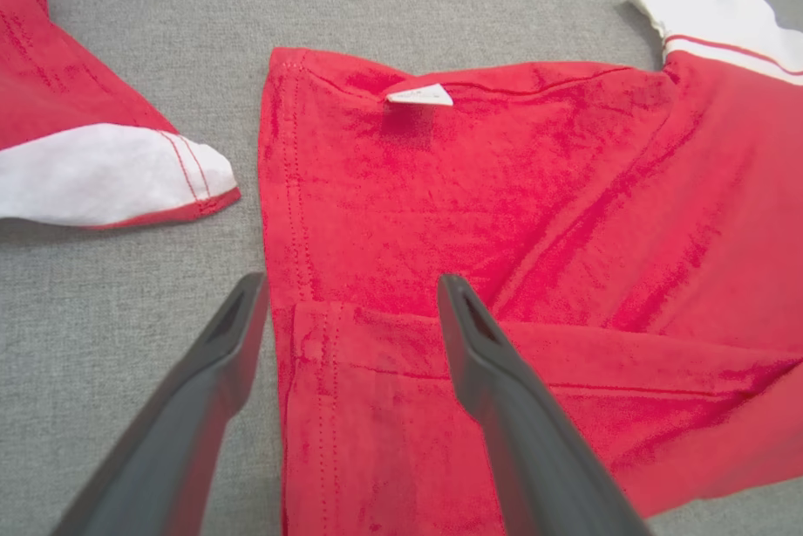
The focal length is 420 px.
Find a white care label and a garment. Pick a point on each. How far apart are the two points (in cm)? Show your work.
White care label: at (431, 95), depth ≈ 19.1 cm
Garment: at (651, 206), depth ≈ 19.6 cm
Offset across the image ≈ 11.6 cm
Depth offset = 19.6 − 19.1 = 0.5 cm
Total distance = √(offset across the image² + depth offset²) = √(11.6² + 0.5²) = 11.6 cm
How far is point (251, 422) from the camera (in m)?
0.157
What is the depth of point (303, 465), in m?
0.147
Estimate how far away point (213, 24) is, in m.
0.219
